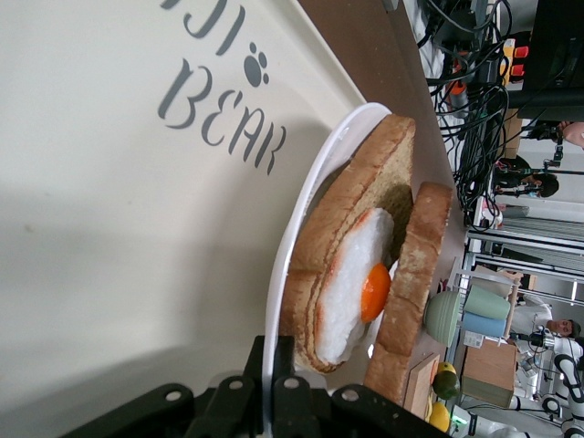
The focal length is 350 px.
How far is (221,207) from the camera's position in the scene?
166mm

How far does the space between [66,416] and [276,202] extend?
0.438ft

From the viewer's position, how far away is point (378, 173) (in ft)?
0.60

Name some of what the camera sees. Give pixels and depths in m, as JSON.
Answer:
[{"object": "egg slice", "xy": [351, 274], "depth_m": 0.177}]

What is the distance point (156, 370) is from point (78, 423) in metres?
0.03

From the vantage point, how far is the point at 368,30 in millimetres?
283

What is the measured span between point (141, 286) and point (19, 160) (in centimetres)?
5.9

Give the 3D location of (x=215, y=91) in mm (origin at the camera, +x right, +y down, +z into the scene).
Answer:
(-34, -57, 153)

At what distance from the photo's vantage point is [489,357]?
8.307 feet

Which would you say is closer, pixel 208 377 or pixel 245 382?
pixel 245 382

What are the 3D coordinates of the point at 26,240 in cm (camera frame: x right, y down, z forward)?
(-7.6, 0.5, 10.0)

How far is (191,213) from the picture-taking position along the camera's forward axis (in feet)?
0.50

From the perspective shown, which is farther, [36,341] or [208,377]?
[208,377]

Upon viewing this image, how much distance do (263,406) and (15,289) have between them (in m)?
0.09

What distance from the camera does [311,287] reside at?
0.15m

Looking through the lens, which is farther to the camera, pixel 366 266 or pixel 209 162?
pixel 366 266

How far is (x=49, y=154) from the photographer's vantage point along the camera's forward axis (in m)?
0.10

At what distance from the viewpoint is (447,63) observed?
0.52 meters
